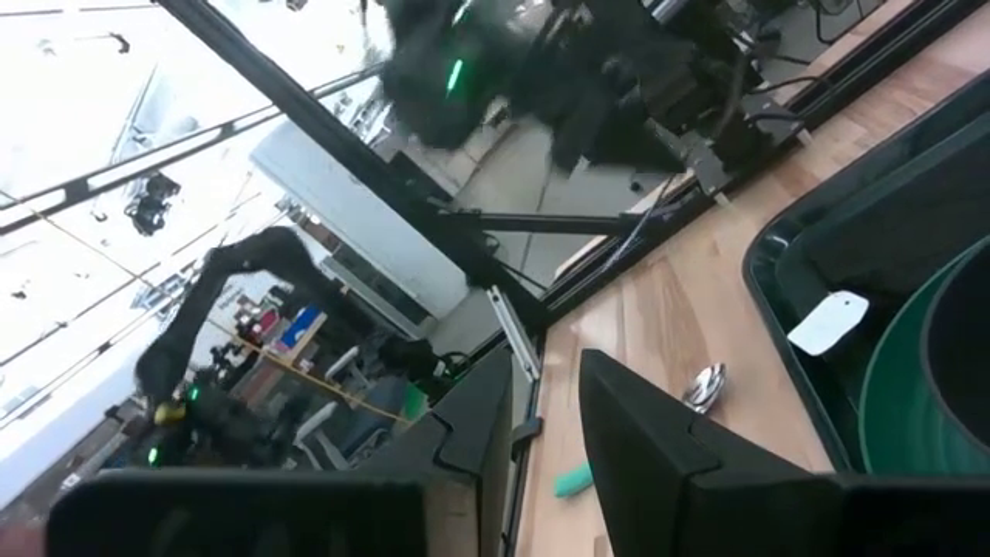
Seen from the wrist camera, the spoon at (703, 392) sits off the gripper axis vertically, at 6.9 in down.
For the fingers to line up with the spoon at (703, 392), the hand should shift 6.3 in to the right.
